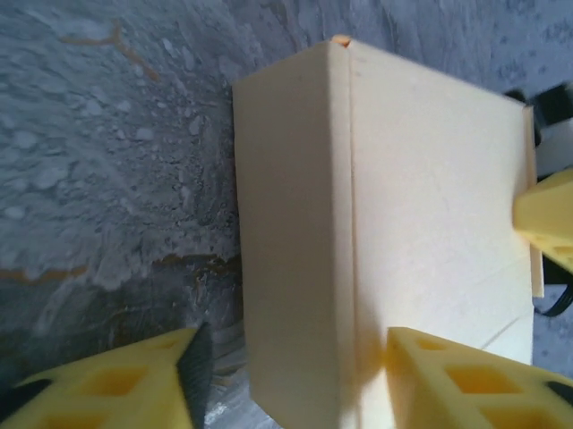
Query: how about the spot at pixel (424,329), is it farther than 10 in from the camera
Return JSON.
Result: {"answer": false}
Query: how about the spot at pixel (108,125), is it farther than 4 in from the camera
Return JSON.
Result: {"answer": false}
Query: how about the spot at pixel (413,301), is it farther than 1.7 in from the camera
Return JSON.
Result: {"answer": true}
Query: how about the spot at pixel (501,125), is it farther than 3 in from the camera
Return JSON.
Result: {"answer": true}
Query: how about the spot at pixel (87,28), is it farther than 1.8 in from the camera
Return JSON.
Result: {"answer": true}
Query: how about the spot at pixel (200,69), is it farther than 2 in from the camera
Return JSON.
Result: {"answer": true}
